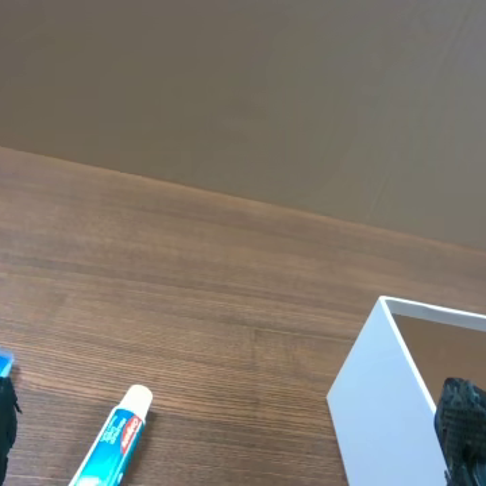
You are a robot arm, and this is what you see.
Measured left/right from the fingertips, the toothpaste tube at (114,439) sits 6 centimeters to the left.
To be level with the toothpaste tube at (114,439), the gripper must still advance 10 centimeters.
